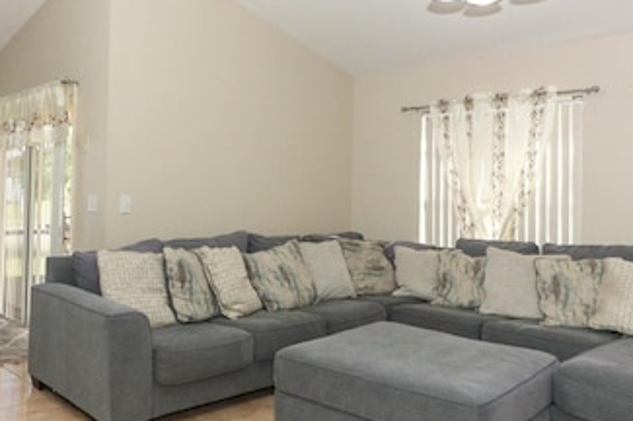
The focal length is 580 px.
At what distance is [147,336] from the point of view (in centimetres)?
286

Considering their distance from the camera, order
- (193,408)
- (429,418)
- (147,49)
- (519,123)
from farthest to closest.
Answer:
(519,123), (147,49), (193,408), (429,418)

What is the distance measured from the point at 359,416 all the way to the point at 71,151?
108 inches

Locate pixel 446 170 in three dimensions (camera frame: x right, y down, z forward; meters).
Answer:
(1.05, -0.35, 4.97)

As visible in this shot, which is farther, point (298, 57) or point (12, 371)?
point (298, 57)

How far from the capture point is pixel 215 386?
10.4ft

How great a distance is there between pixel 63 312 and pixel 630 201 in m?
3.73

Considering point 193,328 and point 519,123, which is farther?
point 519,123

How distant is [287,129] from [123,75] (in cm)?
165

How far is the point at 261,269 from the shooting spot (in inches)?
154

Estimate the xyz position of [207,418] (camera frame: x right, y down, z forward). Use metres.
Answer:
(-0.61, 1.12, 3.16)

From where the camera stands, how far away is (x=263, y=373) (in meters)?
3.47

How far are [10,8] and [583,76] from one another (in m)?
4.41

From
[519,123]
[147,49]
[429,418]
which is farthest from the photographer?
[519,123]

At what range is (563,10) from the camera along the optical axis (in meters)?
4.04

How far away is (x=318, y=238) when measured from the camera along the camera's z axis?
15.7ft

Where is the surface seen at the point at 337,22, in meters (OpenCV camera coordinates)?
(0.16, -1.52, 4.62)

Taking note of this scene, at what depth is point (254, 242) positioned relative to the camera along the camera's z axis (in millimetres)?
4313

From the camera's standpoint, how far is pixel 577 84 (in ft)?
14.4

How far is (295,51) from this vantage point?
500 centimetres

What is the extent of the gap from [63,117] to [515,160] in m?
3.40

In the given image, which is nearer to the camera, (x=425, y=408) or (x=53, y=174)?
(x=425, y=408)

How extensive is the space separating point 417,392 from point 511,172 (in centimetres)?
263
